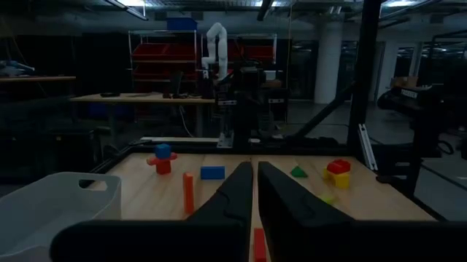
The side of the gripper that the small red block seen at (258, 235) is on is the right.
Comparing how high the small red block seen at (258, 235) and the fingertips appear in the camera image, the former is lower.
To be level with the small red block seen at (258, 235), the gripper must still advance 7 inches.
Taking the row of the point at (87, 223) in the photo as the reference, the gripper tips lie above it.
